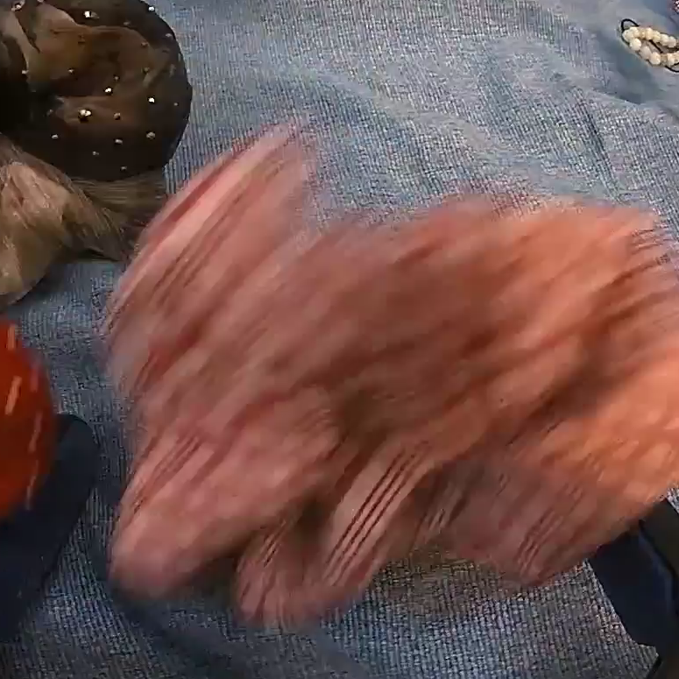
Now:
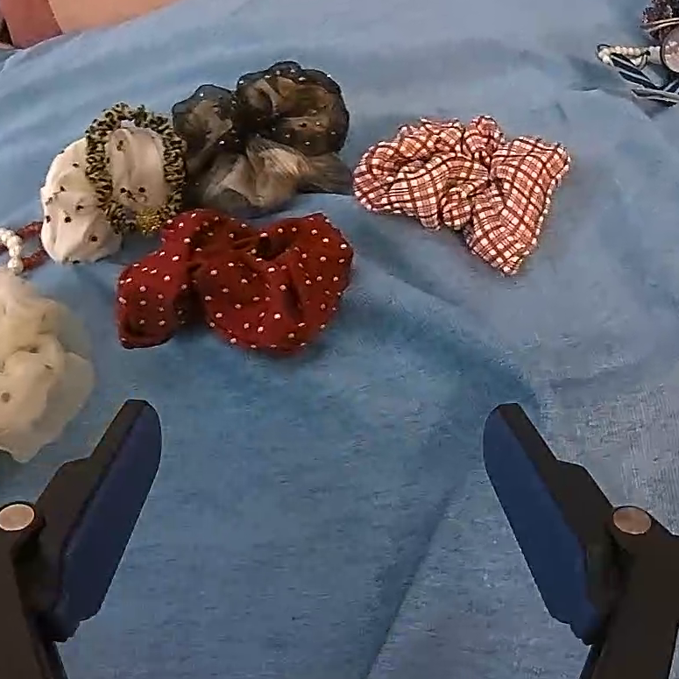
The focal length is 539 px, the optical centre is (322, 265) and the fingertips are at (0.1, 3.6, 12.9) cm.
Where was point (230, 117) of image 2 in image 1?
out of view
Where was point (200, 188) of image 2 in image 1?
out of view
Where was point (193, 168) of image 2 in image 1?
out of view
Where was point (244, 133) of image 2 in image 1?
out of view
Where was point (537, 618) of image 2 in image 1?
out of view
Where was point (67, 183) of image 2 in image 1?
out of view
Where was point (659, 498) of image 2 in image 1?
out of view
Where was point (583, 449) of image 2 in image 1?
out of view
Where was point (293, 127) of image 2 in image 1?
[67, 120]
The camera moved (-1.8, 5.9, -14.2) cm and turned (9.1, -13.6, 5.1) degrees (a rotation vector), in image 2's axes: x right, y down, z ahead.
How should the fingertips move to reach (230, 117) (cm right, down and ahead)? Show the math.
In image 1: out of view, so can't triangulate
Depth by eye: about 27.2 cm
Right of the camera: about -4.8 cm
Down from the camera: about -7.8 cm
From the fingertips = (right, down, depth) - fingertips = (-4.8, -7.8, 27.2) - (0.1, 3.6, 12.9) = (-4.9, -11.4, 14.3) cm
Between the fingers? no
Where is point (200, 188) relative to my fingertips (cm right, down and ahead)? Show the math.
In image 1: out of view, so can't triangulate
Depth by eye: about 26.5 cm
Right of the camera: about -6.1 cm
Down from the camera: about -3.9 cm
From the fingertips = (right, down, depth) - fingertips = (-6.1, -3.9, 26.5) - (0.1, 3.6, 12.9) = (-6.2, -7.5, 13.6) cm
Between the fingers? no
